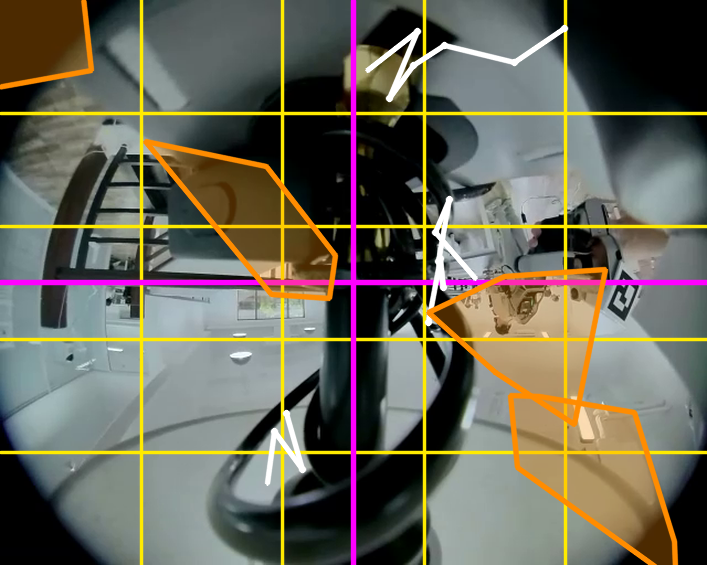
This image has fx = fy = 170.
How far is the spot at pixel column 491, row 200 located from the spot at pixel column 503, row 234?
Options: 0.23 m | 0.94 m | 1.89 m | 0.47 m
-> 0.47 m
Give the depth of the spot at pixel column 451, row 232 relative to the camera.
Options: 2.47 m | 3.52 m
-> 2.47 m
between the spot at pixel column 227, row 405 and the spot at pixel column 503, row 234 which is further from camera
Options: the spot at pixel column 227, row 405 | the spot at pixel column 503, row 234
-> the spot at pixel column 227, row 405
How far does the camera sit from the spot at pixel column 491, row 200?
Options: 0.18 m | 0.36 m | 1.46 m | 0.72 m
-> 1.46 m
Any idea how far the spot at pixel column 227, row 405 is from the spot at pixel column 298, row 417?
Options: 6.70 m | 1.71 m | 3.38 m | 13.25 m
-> 1.71 m
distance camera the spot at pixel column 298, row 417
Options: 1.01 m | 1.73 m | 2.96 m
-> 2.96 m
